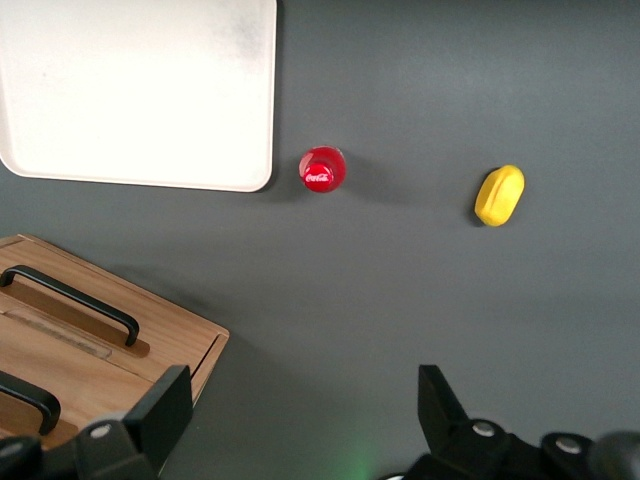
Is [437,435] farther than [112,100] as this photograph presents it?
No

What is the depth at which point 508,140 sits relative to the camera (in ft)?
1.68

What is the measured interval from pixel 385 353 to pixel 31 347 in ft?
1.49

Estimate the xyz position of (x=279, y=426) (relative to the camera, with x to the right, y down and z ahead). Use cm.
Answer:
(-7.5, 31.1, 64.1)

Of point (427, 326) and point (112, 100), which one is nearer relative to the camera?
point (112, 100)

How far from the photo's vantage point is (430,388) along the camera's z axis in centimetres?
12.0

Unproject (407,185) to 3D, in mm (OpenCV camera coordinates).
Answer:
(114, -76, 531)

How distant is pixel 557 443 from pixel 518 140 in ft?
1.66

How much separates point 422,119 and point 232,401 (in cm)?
52.3

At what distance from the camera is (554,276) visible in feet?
1.85

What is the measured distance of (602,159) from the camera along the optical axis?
517 mm

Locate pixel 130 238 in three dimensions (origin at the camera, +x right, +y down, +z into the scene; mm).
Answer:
(-284, -3, 561)

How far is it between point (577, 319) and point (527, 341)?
0.263 ft

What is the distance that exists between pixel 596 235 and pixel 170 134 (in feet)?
2.01

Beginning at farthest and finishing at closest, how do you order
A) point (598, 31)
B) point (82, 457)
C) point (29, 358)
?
point (598, 31) > point (29, 358) > point (82, 457)

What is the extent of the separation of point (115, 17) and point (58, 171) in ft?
0.73

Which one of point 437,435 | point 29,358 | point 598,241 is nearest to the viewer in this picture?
point 437,435

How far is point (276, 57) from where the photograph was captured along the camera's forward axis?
0.49 metres

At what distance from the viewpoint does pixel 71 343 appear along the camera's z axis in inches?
16.54

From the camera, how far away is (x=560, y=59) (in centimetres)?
48.6

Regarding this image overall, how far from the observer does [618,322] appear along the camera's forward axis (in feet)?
1.91

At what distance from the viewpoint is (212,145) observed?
52.1 cm

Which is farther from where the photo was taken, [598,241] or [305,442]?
[305,442]
